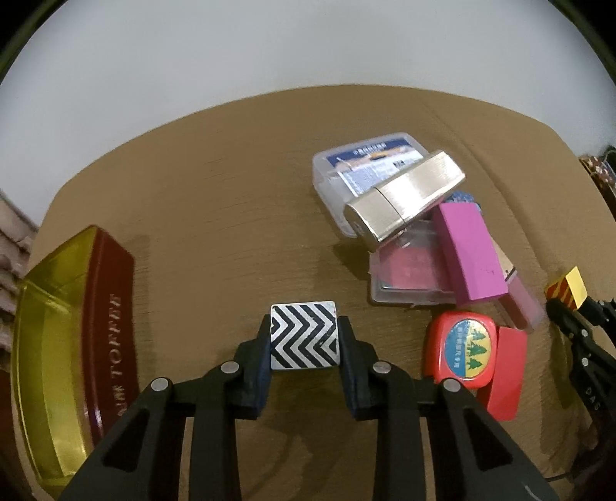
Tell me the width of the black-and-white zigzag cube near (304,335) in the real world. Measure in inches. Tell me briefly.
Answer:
1.2 inches or so.
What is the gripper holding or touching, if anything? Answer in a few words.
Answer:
A black-and-white zigzag cube
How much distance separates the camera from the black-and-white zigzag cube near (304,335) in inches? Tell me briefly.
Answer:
About 4.0 inches from the camera.
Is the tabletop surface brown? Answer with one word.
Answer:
Yes
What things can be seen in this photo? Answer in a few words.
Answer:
Gripper, patterned cube, open box, plastic cases, metallic case, colored blocks, red round-cornered item
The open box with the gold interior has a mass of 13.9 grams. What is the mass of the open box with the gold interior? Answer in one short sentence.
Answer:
The open box has a mass of 13.9 grams.
